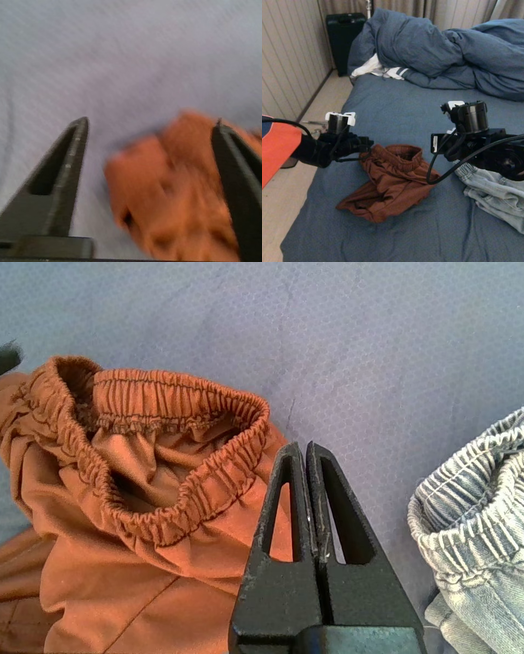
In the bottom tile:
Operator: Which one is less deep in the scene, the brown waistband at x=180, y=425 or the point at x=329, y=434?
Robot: the brown waistband at x=180, y=425
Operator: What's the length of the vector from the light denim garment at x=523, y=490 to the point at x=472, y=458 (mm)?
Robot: 38 millimetres
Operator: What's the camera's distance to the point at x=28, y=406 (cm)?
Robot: 25.5 centimetres
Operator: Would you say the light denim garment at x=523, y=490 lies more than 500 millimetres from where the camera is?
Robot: no
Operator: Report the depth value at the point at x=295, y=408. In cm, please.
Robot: 33.0 centimetres
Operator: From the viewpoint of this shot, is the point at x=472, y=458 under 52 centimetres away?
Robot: yes
